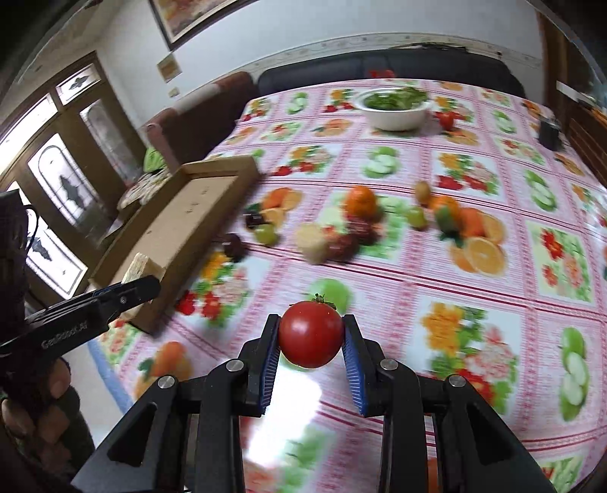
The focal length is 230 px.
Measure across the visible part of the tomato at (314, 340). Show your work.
Real span ≈ 3.3 cm
Opposite edges: (298, 302), (325, 365)
Span in the image = √((325 − 298)² + (365 − 302)²) = 69 px
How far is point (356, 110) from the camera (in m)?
0.43
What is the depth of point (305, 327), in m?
0.10
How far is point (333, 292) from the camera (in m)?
0.20
